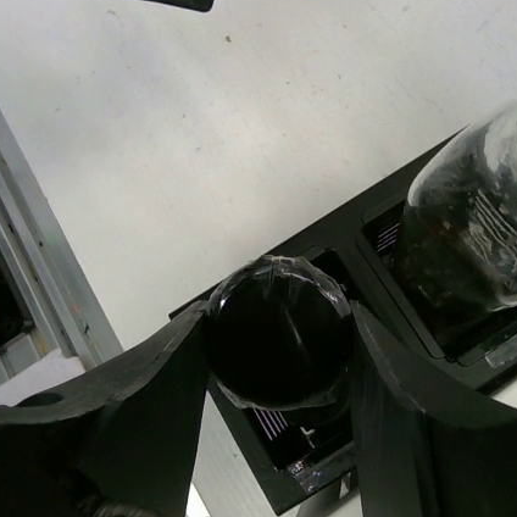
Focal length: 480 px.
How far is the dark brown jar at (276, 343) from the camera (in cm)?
13.5
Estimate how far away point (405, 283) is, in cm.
22.3
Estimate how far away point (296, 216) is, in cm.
37.5
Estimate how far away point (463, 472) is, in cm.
5.1
